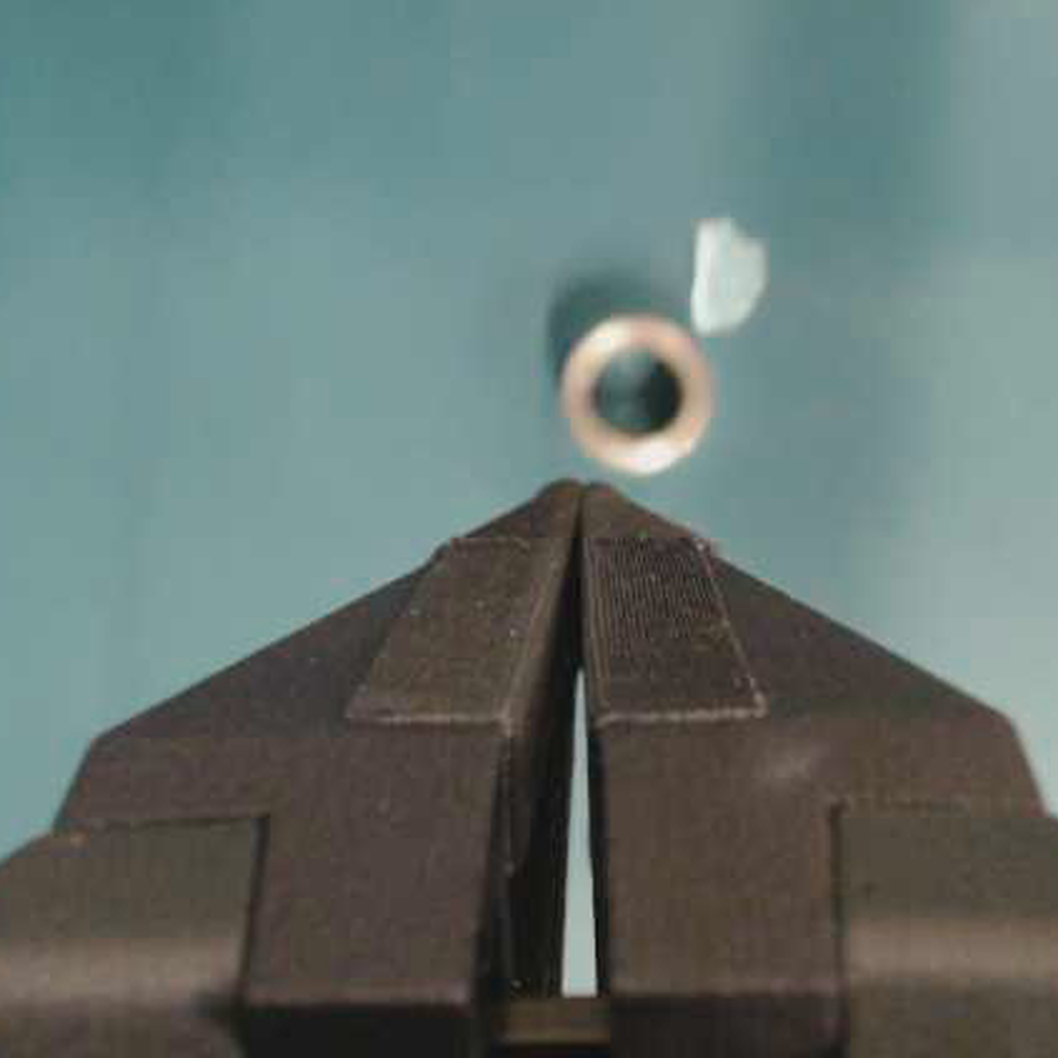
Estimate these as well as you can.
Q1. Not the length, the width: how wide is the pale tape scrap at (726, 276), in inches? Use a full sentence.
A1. Width-wise, the pale tape scrap at (726, 276) comes in at 0.5 inches.

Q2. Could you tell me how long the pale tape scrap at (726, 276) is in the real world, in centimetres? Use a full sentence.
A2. Physically, the pale tape scrap at (726, 276) is about 1.8 centimetres in length.

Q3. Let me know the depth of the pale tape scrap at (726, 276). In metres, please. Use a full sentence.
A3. Relative to the camera, the pale tape scrap at (726, 276) sits at a depth of 0.262 metres.

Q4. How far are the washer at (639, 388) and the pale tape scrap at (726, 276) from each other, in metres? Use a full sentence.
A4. The estimated distance from the pale tape scrap at (726, 276) to the washer at (639, 388) is 0.023 metres.

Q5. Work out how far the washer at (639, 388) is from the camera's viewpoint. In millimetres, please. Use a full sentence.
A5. The washer at (639, 388) is at a depth of 264 millimetres.

